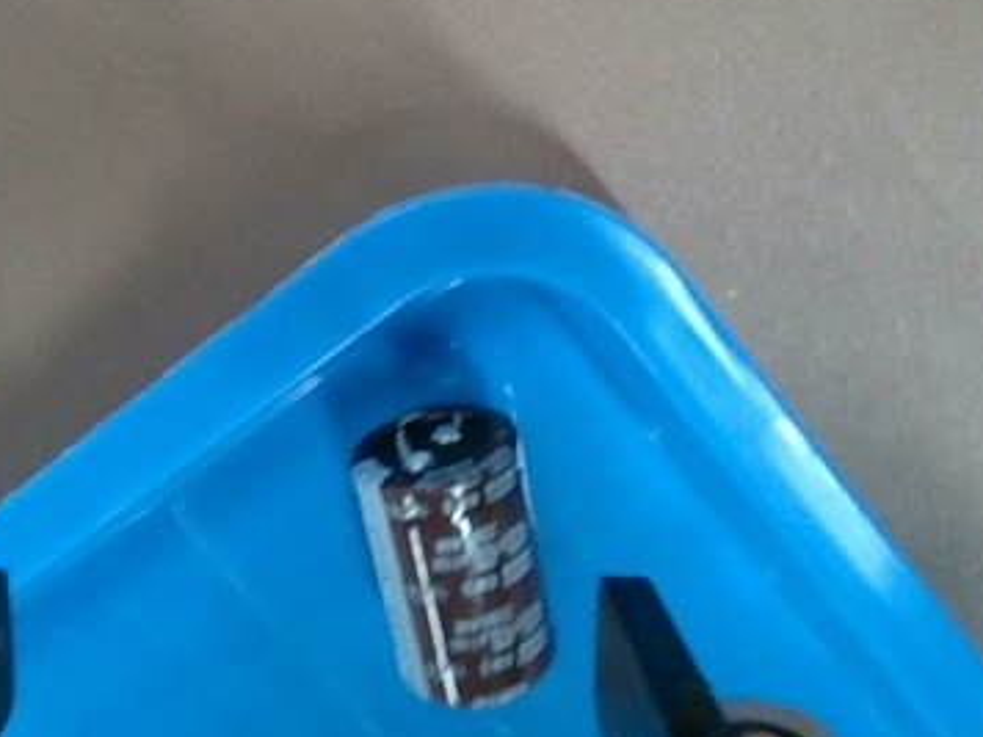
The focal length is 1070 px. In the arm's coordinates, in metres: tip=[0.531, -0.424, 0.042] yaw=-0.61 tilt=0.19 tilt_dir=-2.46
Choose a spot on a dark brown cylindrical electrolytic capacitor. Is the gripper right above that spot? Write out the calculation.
Dark brown cylindrical electrolytic capacitor: at (437, 473)
Where the gripper would land: (329, 493)
Error right in the image ≈ 0.020 m
Error up in the image ≈ 0.018 m
Image right, in the arm's axes = (cos(yaw), sin(yaw)) = (cos(-0.61), sin(-0.61)) = (0.820, -0.573)
Image up, in the arm's axes = (-sin(yaw), cos(yaw)) = (0.573, 0.820)
Move = error right × image right + error up × image up = 0.020 × (0.820, -0.573) + 0.018 × (0.573, 0.820) = (0.027, 0.003) m
Target = tip + move = (0.531, -0.424) + (0.027, 0.003) = (0.558, -0.421) m
Distance to move = √(0.027² + 0.003²) = 0.027 m
Lined up (within 0.02 m)? 0.027 ≥ 0.02, so no
